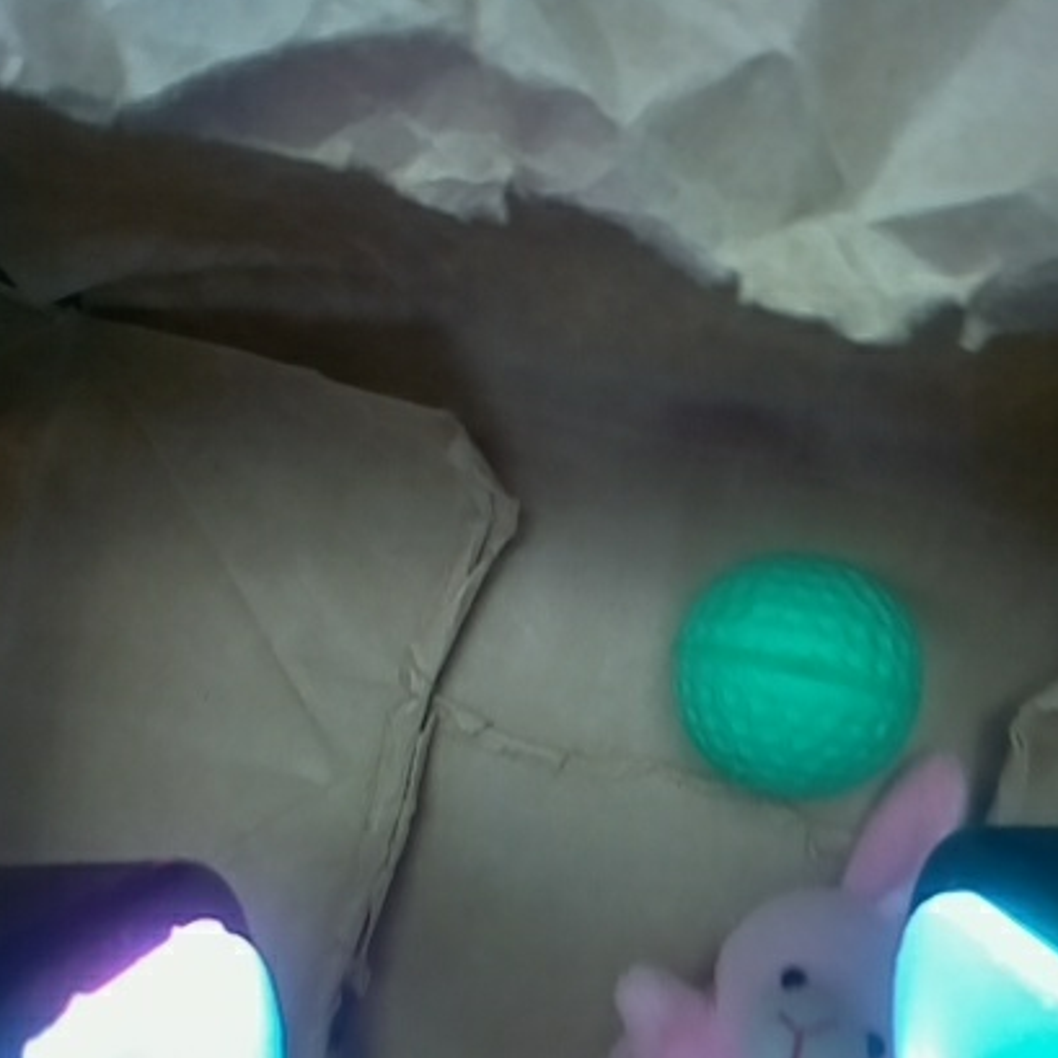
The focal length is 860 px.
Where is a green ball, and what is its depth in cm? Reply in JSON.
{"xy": [795, 673], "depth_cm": 11.7}
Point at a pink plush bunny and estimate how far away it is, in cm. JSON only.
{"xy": [779, 1043], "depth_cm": 12.3}
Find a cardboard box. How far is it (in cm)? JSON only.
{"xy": [148, 632], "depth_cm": 15.8}
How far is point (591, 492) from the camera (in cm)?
15.4
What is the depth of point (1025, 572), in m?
0.144
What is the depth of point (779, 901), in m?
0.142
